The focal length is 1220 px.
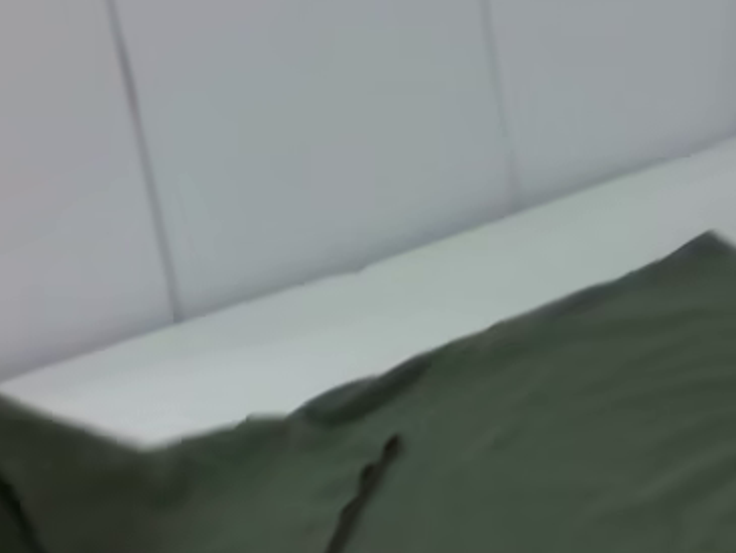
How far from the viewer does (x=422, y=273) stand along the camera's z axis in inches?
40.43

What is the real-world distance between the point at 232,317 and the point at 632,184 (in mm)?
484

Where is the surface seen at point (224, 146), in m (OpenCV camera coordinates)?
(-0.123, -0.111, 1.044)

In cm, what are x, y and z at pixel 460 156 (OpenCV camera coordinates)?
(9.1, -11.8, 119.0)

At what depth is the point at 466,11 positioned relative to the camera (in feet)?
3.880

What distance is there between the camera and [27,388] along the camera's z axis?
894 millimetres

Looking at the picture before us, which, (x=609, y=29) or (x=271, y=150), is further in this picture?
(x=609, y=29)

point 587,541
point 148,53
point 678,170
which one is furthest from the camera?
point 678,170

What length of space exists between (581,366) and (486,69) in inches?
22.92

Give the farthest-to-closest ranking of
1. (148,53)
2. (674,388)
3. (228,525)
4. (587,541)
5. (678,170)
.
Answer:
(678,170), (148,53), (674,388), (228,525), (587,541)

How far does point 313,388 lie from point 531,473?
23.2cm

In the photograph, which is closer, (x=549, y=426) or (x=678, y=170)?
(x=549, y=426)

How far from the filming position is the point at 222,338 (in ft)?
3.053

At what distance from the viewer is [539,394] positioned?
25.56 inches

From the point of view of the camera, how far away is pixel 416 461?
591 mm

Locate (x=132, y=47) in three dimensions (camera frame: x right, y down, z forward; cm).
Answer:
(-19.1, -18.5, 98.9)

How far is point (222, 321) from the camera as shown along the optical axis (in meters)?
0.985

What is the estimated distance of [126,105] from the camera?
0.992m

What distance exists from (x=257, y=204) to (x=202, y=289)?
0.089 m

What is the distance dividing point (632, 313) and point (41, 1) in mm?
512

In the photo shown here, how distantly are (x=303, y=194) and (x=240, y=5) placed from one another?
0.571ft

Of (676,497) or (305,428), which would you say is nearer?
(676,497)

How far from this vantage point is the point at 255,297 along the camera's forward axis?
1.079 meters
